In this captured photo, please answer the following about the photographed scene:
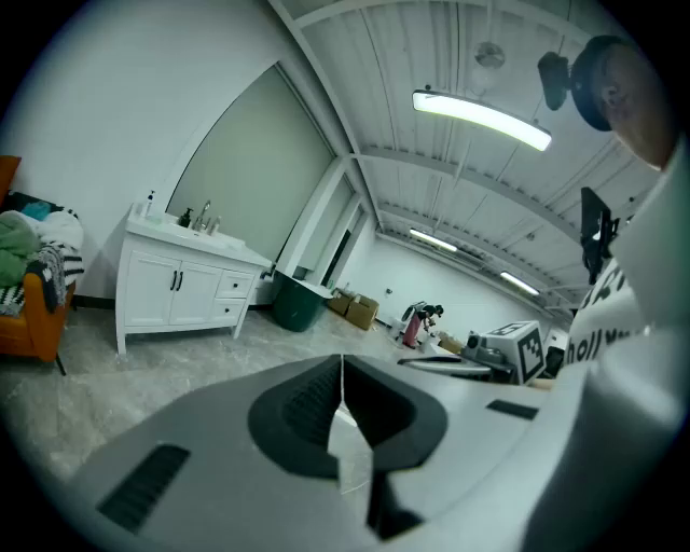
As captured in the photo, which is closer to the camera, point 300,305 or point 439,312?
point 300,305

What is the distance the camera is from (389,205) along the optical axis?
3.648 m

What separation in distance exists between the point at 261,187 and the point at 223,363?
1751 mm

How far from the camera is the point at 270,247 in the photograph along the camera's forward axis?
2.092 meters

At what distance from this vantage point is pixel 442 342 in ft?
11.621

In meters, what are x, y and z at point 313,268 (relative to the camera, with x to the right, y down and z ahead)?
(-0.603, -0.153, 3.194)

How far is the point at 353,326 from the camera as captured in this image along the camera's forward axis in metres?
3.387

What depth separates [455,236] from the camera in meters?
3.098

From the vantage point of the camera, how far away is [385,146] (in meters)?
2.008

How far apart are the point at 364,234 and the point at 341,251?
2.720ft

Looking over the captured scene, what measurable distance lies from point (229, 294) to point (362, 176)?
3.008 meters

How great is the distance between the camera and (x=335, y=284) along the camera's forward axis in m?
3.941

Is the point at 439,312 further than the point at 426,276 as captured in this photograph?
No

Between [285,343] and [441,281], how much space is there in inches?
173.60

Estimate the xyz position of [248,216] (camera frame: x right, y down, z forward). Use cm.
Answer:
(-105.5, -67.4, 159.8)

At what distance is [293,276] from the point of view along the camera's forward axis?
289.0 centimetres

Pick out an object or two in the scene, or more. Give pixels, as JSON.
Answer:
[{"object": "vanity", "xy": [178, 286]}]
